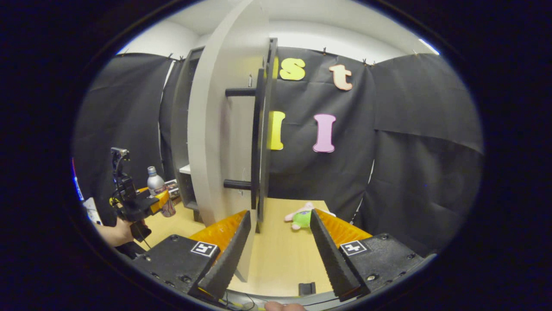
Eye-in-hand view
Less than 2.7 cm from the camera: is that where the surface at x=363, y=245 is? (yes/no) No.
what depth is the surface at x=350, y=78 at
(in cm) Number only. 76.6
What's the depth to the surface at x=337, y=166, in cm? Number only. 87.5
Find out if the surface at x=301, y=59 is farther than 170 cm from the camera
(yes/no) No.
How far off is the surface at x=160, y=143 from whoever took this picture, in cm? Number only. 76.5
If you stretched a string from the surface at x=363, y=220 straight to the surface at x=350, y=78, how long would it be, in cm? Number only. 125.6
